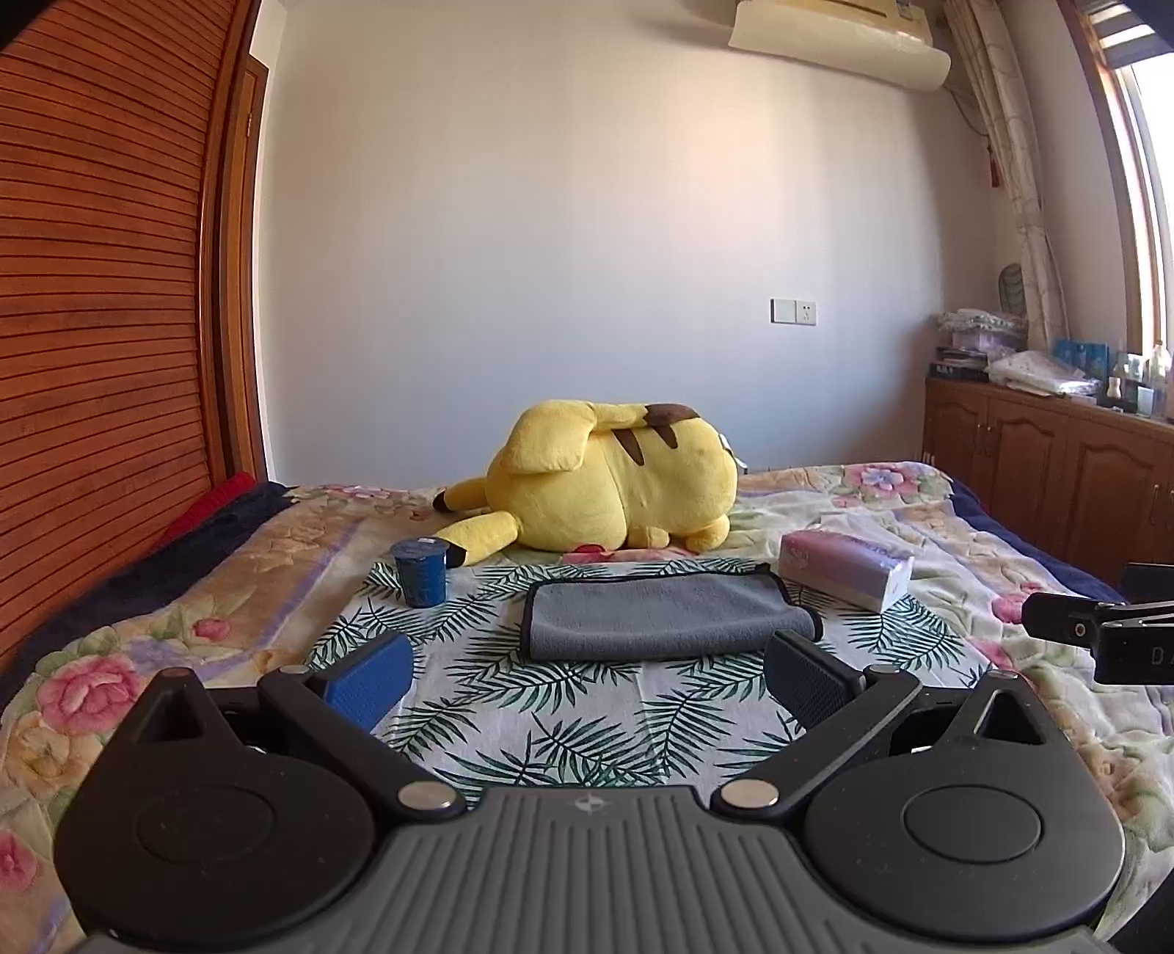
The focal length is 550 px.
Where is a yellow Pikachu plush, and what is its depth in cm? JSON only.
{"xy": [609, 475], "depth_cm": 80.4}
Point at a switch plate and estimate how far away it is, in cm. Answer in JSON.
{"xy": [780, 306], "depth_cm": 171.5}
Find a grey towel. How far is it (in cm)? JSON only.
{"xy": [695, 614], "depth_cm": 55.6}
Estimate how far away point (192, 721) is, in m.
0.071
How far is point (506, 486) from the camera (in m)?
0.783
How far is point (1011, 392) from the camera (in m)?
1.297
